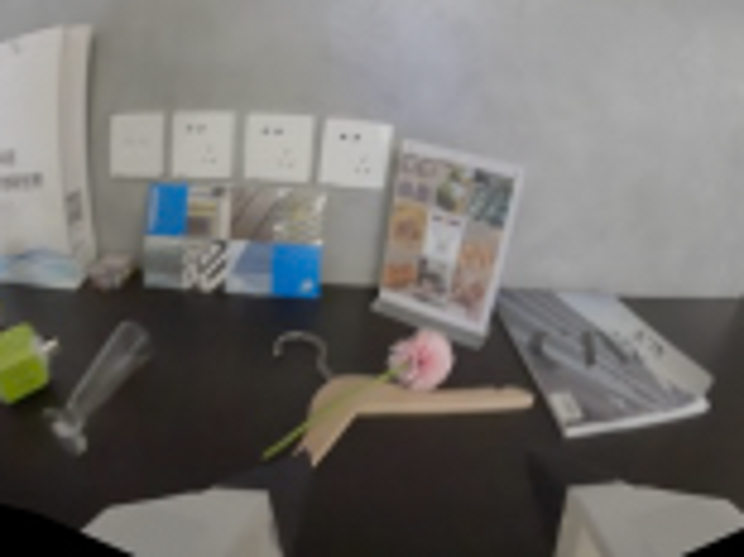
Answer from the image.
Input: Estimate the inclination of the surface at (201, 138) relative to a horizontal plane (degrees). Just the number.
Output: 88
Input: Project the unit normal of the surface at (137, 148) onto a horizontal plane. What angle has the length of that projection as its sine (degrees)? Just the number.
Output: 88
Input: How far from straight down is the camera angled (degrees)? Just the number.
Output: 64
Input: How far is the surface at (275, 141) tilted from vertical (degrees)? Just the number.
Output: 3
